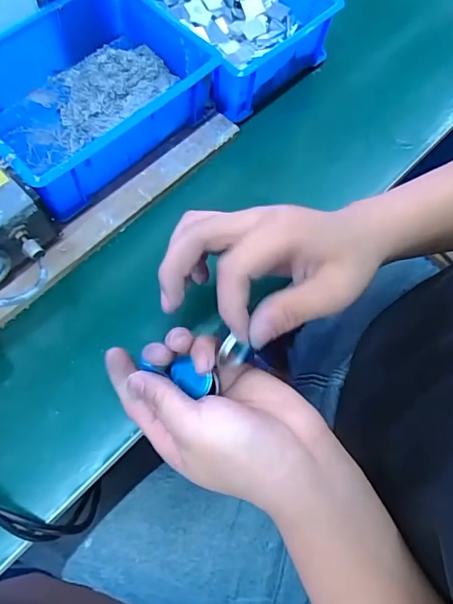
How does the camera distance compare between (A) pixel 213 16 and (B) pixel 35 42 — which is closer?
(B) pixel 35 42

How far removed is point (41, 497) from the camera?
33.4 cm

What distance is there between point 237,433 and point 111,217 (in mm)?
219

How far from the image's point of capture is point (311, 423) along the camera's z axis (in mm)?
288

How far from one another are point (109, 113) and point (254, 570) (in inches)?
17.37

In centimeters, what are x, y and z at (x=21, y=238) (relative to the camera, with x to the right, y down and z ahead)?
(-14.9, -4.7, 32.2)

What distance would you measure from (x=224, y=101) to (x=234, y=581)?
1.487 ft

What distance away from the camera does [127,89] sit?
1.280 ft

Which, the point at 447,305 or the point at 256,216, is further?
the point at 447,305

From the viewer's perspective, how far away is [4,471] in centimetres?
33.4

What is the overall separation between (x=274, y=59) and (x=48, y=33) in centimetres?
20.2

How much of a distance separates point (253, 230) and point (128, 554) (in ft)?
1.12

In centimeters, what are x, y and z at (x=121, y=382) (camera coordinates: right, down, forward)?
(-7.6, 5.7, 32.6)

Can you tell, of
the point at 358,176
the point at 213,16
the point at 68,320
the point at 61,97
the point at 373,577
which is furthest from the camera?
the point at 358,176

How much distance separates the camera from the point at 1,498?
326mm

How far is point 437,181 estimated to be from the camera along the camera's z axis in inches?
14.14

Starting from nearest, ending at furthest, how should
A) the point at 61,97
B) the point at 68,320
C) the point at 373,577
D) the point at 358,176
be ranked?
the point at 373,577 → the point at 68,320 → the point at 61,97 → the point at 358,176

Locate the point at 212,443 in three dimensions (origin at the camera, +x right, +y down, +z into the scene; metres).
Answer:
(-0.009, 0.082, 0.269)

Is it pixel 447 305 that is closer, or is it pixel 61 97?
pixel 447 305

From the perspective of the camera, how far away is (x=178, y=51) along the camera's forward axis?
0.40 m

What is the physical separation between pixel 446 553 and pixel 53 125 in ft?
1.42

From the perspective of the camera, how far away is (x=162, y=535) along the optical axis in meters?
0.44

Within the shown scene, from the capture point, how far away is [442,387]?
0.28 meters
